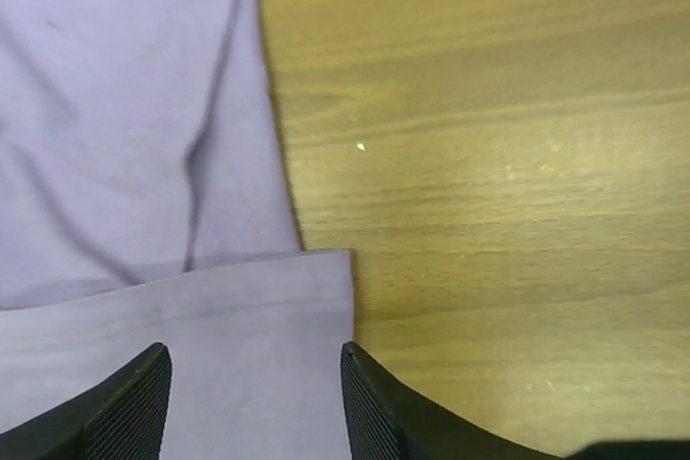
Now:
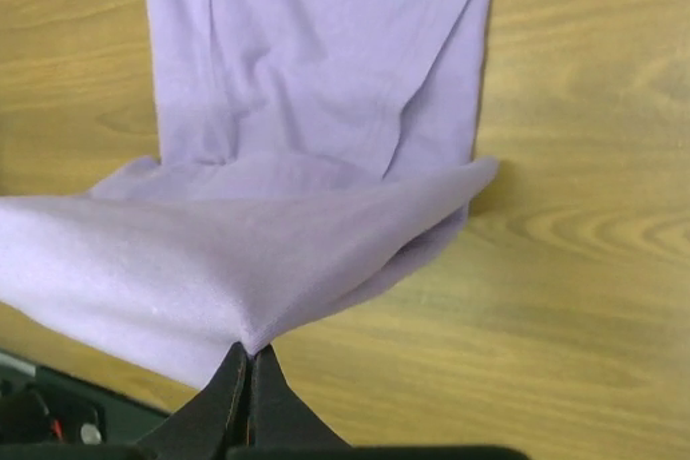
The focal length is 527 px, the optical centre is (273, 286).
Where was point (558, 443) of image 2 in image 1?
out of view
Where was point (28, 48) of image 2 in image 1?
out of view
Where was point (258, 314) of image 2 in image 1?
moved
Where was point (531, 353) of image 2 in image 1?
out of view
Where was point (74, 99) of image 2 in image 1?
out of view
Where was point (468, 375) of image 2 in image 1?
out of view
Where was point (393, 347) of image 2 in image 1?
out of view
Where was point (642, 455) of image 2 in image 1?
out of view
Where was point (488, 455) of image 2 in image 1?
on the gripper
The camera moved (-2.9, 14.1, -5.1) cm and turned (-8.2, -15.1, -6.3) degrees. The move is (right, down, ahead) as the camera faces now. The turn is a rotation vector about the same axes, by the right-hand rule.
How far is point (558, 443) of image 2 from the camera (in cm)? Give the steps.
Match in image 1: out of view, so can't triangulate
Estimated depth ≈ 29.1 cm
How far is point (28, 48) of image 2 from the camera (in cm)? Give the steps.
Match in image 1: out of view, so can't triangulate
Estimated depth ≈ 46.0 cm
